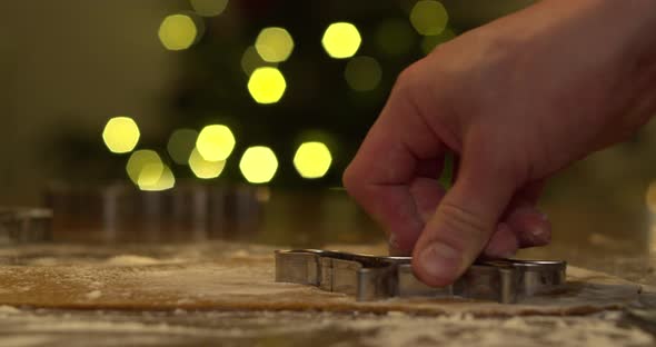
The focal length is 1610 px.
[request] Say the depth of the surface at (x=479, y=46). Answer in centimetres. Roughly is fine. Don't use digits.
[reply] Fifty-six centimetres
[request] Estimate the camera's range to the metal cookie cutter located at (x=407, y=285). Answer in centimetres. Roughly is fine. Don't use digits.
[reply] Fifty-seven centimetres
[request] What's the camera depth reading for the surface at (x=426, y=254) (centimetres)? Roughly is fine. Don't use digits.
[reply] Fifty-five centimetres
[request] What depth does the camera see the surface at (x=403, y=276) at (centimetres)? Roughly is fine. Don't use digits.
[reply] Fifty-seven centimetres
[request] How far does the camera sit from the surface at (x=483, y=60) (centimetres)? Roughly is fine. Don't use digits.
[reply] Fifty-five centimetres
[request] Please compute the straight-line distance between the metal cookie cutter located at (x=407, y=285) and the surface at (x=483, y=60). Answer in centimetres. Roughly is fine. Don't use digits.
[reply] Eight centimetres
